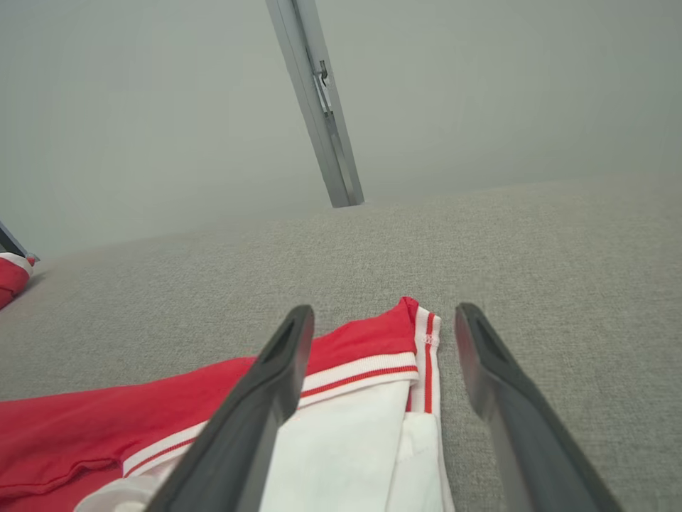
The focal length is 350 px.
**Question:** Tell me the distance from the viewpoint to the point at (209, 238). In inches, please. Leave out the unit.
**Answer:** 17.5

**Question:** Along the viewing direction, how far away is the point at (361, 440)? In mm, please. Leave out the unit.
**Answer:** 150

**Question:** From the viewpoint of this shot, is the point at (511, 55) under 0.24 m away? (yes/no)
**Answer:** No.

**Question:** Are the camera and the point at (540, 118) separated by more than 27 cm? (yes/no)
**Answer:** Yes.

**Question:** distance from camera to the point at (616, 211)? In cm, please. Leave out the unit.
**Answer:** 26.9

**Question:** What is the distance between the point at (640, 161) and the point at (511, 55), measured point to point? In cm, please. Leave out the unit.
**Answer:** 28.2

